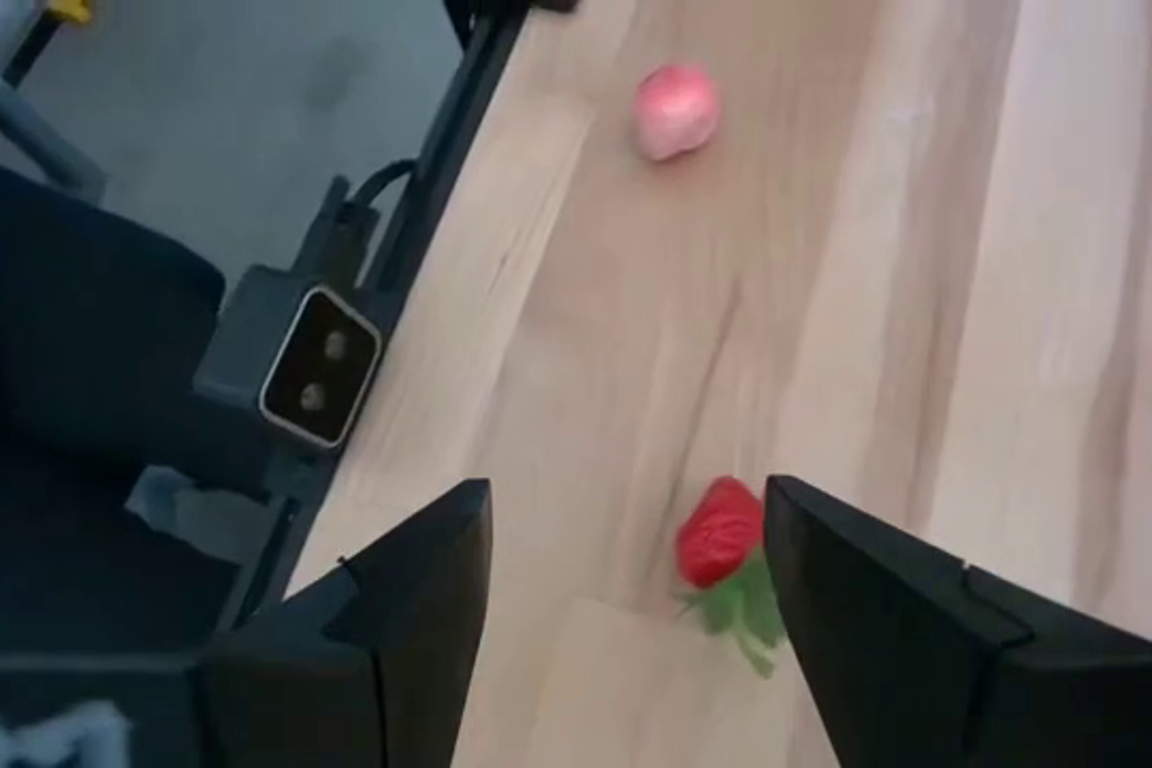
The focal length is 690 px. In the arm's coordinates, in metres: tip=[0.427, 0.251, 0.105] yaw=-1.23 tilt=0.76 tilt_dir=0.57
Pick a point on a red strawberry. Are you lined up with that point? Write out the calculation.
Red strawberry: pixel (720, 534)
Where the gripper would land if lowered straight down: (670, 577)
Error right in the image ≈ 0.015 m
Error up in the image ≈ 0.007 m
Image right, in the arm's axes = (cos(yaw), sin(yaw)) = (cos(-1.23), sin(-1.23)) = (0.334, -0.942)
Image up, in the arm's axes = (-sin(yaw), cos(yaw)) = (0.942, 0.334)
Move = error right * image right + error up * image up = 0.015 * (0.334, -0.942) + 0.007 * (0.942, 0.334) = (0.012, -0.012) m
Target = tip + move = (0.427, 0.251) + (0.012, -0.012) = (0.439, 0.239) m
Distance to move = sqrt(0.012^2 + (-0.012)^2) = 0.017 m
Lined up (within 0.02 m)? 0.017 < 0.02, so yes
